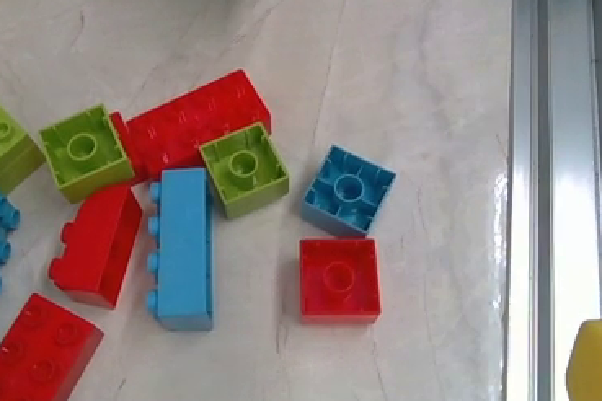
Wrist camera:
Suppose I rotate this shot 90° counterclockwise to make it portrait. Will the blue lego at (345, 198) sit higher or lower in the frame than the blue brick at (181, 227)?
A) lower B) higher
B
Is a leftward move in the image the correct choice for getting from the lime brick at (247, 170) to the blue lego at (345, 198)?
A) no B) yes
A
